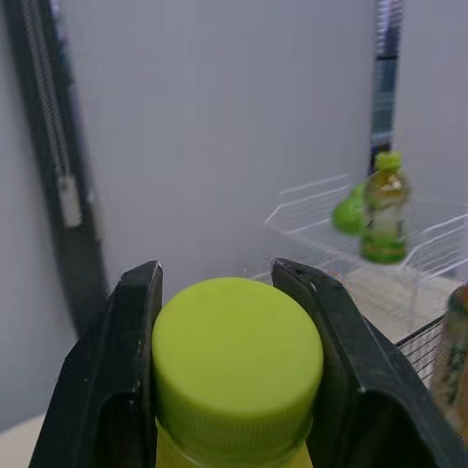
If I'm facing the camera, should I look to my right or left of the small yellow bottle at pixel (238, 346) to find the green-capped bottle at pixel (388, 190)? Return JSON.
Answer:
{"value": "left"}
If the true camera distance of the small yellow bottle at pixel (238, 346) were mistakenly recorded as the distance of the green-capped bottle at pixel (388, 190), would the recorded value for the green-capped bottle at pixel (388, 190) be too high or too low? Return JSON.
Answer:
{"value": "too low"}
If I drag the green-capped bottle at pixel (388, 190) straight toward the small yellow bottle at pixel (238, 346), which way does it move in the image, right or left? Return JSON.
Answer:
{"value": "left"}
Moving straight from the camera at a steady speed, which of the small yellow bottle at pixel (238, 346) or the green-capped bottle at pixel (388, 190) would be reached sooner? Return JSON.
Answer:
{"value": "the small yellow bottle"}
